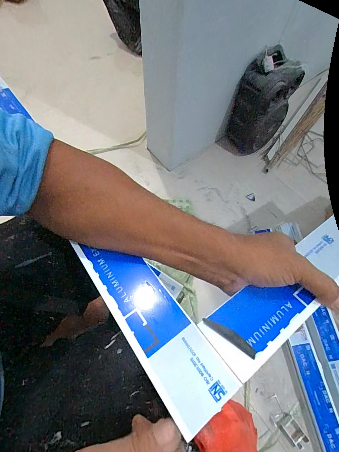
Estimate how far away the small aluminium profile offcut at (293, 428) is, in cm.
55.7
